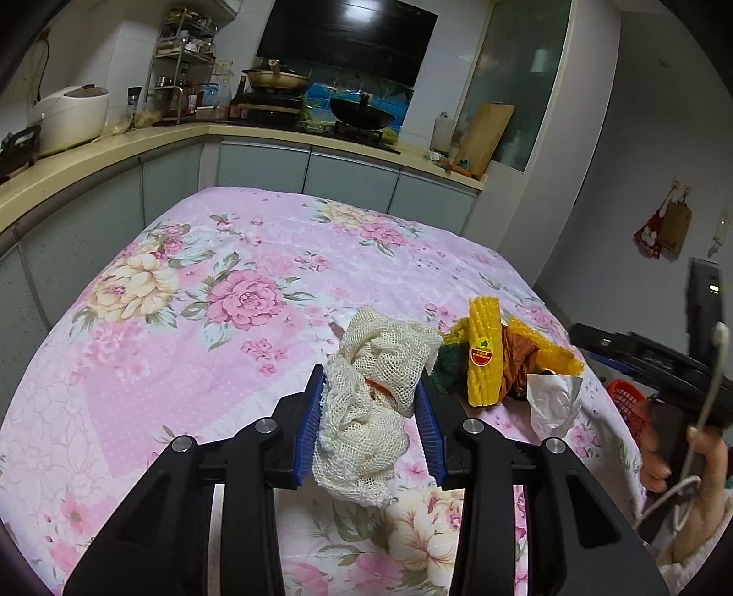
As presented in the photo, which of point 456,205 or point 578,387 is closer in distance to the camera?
point 578,387

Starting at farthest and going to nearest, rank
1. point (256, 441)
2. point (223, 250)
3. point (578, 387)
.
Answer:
point (223, 250) > point (578, 387) > point (256, 441)

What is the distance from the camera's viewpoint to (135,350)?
0.540ft

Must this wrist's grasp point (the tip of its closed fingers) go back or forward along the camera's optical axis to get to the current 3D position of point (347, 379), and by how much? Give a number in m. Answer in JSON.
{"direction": "back", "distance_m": 0.029}

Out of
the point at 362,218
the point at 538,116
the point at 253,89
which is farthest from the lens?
the point at 253,89

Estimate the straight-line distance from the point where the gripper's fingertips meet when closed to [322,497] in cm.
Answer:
7.9

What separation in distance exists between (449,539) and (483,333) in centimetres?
14.0

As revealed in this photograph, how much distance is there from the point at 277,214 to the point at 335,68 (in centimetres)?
134.7

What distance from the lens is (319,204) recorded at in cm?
48.0

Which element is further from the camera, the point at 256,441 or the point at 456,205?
the point at 456,205

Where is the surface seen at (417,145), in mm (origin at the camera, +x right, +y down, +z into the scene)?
(305, -941, 1468)

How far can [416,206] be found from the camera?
1.15m

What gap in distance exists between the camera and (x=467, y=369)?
20.5 centimetres

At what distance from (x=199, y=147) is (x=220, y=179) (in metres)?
0.17

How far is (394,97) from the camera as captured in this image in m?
1.28

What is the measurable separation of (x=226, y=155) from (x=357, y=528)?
116.6 centimetres

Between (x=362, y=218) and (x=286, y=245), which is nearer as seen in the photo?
(x=286, y=245)

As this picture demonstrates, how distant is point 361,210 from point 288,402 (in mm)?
482

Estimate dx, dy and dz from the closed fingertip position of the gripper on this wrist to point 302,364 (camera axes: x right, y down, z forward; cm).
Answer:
(-4.9, 1.1, 8.1)

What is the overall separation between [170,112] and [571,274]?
9.464ft

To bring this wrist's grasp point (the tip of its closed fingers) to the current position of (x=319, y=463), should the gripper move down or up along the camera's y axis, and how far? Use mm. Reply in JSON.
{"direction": "down", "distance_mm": 24}

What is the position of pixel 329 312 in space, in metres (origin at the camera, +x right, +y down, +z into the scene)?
(-0.035, 0.008, 0.270)

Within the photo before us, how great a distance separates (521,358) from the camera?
8.24 inches

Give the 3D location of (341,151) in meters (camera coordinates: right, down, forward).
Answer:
(-0.092, -0.586, 0.971)

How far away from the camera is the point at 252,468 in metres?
0.06

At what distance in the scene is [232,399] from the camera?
6.60 inches

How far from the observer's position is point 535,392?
0.19 metres
